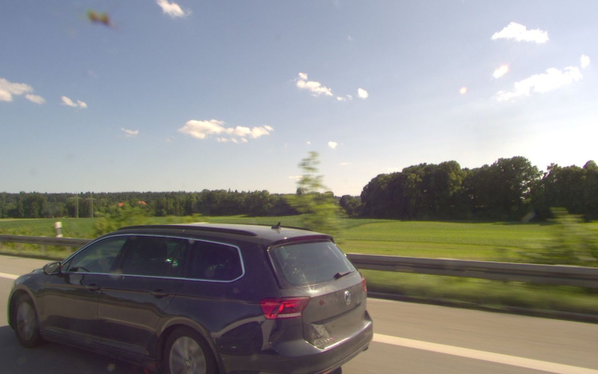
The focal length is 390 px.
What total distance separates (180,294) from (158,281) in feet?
1.19

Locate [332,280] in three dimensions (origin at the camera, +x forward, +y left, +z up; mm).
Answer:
(2747, -234, -633)

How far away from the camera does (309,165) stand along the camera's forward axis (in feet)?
45.6

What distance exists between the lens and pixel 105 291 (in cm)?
385

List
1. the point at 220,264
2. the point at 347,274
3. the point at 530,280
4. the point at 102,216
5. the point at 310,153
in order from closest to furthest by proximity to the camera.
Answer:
1. the point at 347,274
2. the point at 220,264
3. the point at 530,280
4. the point at 310,153
5. the point at 102,216

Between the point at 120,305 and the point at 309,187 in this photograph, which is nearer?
the point at 120,305

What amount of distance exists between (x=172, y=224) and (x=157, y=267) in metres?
15.2

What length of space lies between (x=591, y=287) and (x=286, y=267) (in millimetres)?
5638

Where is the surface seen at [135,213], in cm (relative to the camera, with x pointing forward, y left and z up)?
(2015, 822, -131)

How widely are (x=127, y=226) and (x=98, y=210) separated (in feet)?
5.15

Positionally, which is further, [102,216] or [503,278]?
[102,216]

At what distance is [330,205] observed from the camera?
521 inches

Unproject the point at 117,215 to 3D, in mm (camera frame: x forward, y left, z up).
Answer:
(19305, 8737, -1321)

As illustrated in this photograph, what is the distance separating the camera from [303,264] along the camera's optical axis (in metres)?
2.78

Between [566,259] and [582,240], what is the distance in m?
0.70

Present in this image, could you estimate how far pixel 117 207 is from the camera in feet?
63.5

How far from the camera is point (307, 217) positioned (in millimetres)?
13802

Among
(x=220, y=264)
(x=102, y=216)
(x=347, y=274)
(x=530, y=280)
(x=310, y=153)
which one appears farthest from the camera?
(x=102, y=216)

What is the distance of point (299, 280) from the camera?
2625 mm

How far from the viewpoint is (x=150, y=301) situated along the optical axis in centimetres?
337

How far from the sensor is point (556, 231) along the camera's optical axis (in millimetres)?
9020

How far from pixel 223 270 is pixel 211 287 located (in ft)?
0.53
